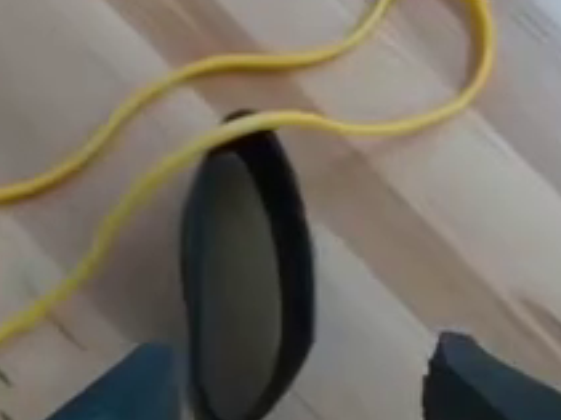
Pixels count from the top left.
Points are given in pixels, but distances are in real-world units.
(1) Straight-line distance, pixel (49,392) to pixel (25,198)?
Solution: Just about 4 cm.
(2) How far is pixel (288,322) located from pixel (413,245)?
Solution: Roughly 4 cm in a straight line.
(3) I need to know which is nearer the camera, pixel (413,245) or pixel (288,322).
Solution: pixel (288,322)
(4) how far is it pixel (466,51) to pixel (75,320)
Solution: They're about 10 cm apart.
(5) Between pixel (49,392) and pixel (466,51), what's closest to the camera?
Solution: Pixel (49,392) sits closer.
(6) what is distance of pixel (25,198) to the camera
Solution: It's 16 cm away.
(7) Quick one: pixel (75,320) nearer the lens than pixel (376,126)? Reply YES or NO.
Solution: YES.
